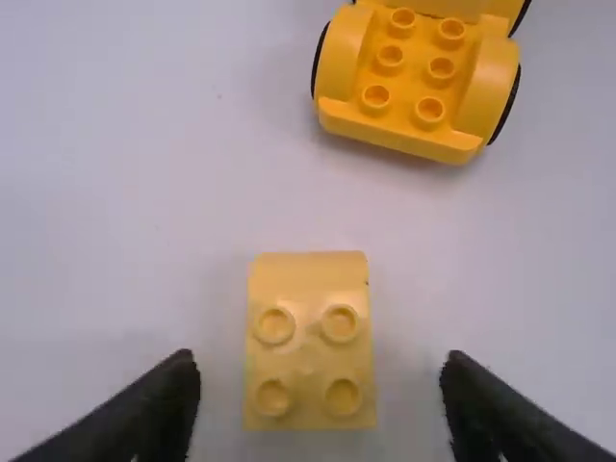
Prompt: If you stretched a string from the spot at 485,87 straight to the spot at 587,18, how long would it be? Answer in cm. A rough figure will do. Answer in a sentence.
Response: Between the spot at 485,87 and the spot at 587,18, the distance is 9 centimetres.

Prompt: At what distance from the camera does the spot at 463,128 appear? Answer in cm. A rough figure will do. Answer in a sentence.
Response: As far as I can tell, the spot at 463,128 is 11 centimetres from the camera.

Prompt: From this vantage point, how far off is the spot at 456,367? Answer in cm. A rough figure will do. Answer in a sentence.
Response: The spot at 456,367 is at a depth of 9 centimetres.

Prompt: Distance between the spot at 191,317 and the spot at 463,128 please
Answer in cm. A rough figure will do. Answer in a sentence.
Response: From the spot at 191,317 to the spot at 463,128 it is 10 centimetres.

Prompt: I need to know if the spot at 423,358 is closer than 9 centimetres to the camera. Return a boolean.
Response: false

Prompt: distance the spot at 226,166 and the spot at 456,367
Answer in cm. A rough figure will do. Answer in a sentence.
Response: The direct distance between the spot at 226,166 and the spot at 456,367 works out to 10 centimetres.

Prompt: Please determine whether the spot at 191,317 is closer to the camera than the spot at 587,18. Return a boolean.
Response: true

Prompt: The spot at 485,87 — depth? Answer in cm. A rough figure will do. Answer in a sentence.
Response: Seen from the camera, the spot at 485,87 lies at a depth of 10 centimetres.

